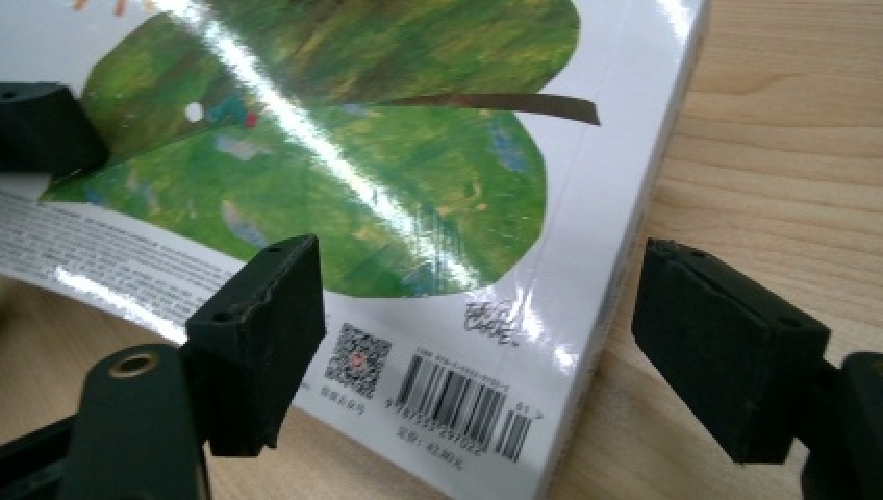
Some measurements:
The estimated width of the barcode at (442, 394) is 12 mm.
